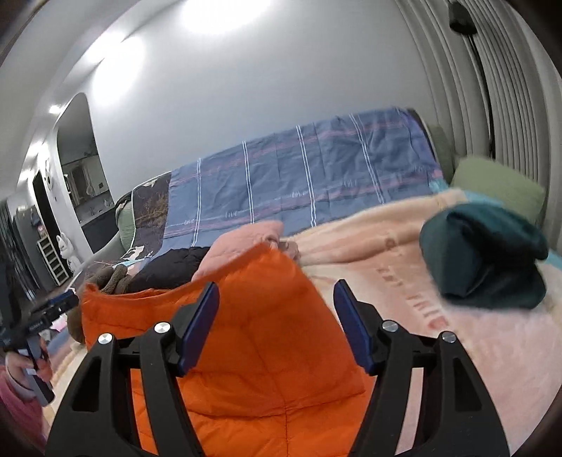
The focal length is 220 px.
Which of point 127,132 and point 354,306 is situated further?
point 127,132

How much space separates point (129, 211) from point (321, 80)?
61.03 inches

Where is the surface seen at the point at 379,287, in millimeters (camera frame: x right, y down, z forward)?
(189, 106, 368)

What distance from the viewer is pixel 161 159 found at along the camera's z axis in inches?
51.07

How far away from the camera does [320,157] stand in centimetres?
97.6

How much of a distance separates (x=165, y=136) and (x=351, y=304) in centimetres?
157.1

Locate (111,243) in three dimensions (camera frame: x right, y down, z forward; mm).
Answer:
(-1283, 93, 1269)

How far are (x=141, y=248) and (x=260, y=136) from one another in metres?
1.005

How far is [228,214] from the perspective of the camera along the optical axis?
41.50 inches

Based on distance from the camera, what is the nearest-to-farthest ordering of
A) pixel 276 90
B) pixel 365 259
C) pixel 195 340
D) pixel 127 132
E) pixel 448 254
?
pixel 195 340
pixel 448 254
pixel 365 259
pixel 276 90
pixel 127 132

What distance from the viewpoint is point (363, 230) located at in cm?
58.8

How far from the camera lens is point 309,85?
1009 mm

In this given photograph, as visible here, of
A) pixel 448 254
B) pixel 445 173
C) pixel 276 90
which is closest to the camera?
pixel 448 254

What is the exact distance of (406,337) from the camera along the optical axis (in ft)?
0.200

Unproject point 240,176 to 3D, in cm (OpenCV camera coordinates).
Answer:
(-20.6, -28.4, 107.5)

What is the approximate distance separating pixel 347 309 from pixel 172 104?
158.5cm

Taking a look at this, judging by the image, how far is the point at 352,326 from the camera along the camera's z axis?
80mm

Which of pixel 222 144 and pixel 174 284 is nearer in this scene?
pixel 174 284

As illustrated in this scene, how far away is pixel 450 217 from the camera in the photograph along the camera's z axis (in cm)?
22.7

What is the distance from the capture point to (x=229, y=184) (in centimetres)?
108.3

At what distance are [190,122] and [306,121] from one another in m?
0.739

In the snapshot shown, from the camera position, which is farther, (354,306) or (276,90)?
(276,90)

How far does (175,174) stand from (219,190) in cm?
37.5
